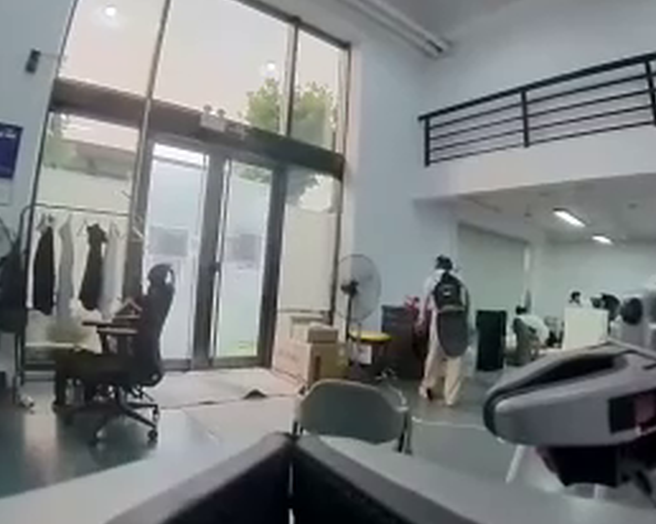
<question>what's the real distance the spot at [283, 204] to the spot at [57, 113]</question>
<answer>263 centimetres</answer>
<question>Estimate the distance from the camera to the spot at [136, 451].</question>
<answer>203 centimetres</answer>
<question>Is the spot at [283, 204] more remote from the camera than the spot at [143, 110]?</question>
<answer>yes</answer>
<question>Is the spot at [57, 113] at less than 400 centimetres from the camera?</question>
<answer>yes</answer>
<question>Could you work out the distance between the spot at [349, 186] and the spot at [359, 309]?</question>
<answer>158 centimetres</answer>
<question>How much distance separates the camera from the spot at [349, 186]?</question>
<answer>494 centimetres</answer>
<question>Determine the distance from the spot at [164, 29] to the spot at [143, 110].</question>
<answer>100 centimetres</answer>
